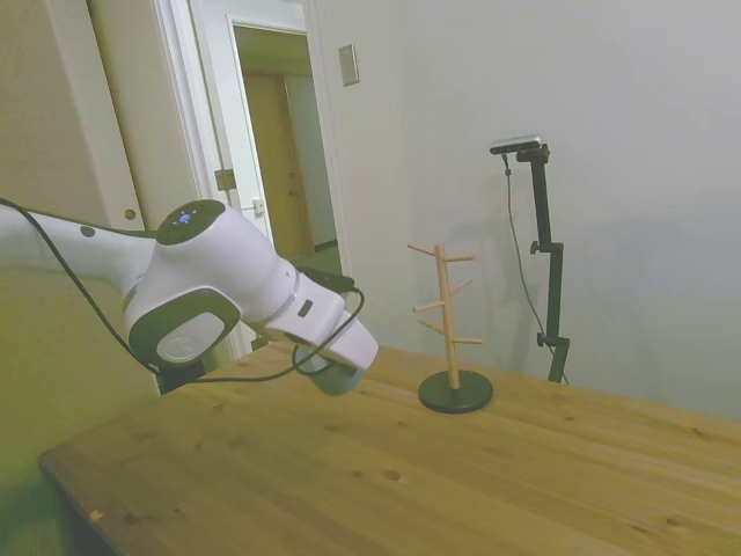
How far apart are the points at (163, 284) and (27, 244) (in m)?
0.14
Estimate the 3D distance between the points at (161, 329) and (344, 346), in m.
0.19
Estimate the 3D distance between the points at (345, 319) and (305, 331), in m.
0.05
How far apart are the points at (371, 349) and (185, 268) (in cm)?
22.7
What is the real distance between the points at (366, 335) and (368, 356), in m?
0.03
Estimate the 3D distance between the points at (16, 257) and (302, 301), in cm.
27.8
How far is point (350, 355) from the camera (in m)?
0.52
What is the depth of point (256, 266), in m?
0.46
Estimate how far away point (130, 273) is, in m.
0.50
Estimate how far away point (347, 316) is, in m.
0.51
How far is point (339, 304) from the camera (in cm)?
50.3
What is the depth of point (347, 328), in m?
0.51
